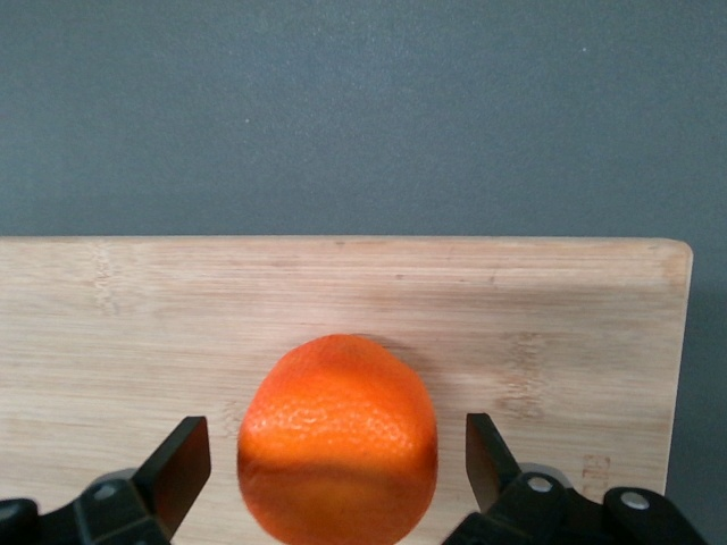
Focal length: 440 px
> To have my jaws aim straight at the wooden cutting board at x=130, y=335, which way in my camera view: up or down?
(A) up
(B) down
A
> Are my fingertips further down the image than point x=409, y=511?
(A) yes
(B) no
B
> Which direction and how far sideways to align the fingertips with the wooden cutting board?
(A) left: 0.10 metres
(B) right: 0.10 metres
A
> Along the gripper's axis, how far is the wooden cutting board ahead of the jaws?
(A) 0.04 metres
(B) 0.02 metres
A
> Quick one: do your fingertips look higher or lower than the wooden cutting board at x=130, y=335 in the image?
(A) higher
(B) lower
B
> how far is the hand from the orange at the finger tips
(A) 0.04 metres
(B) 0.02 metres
A
